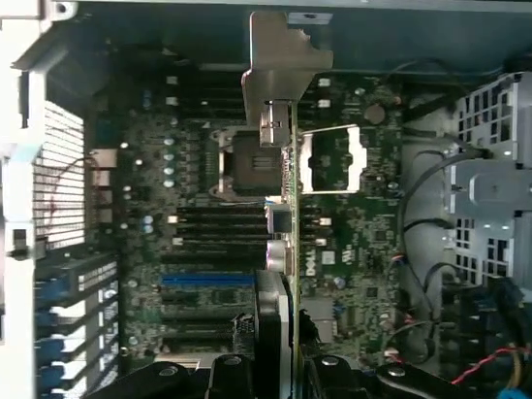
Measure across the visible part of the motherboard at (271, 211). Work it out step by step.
Real span ≈ 29.7 cm
Endpoints: (98, 211), (396, 211)
Span in pixels = 396 − 98 = 298 px
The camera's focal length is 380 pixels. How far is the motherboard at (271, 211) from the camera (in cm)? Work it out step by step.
Distance = focal length × real span ÷ span in pixels = 380 × 29.7 ÷ 298 = 37.9 cm
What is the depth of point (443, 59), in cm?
34.5
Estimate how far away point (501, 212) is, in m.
0.314
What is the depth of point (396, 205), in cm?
39.1
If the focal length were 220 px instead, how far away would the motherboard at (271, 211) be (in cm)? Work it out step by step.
Distance = focal length × real span ÷ span in pixels = 220 × 29.7 ÷ 298 = 21.9 cm
